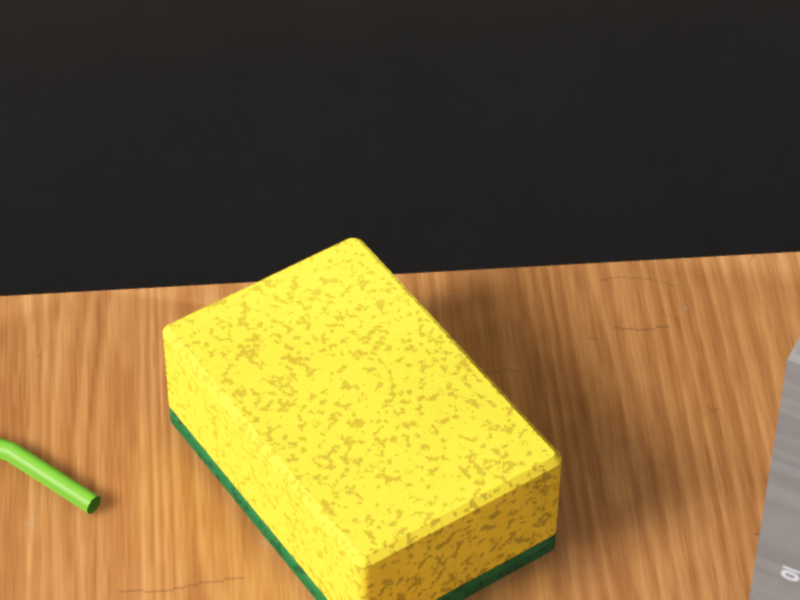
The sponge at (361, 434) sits 0.77 meters from the camera.
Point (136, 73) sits 0.92 meters from the camera.
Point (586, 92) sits 0.94 meters from the camera.
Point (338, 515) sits 0.75 meters from the camera.
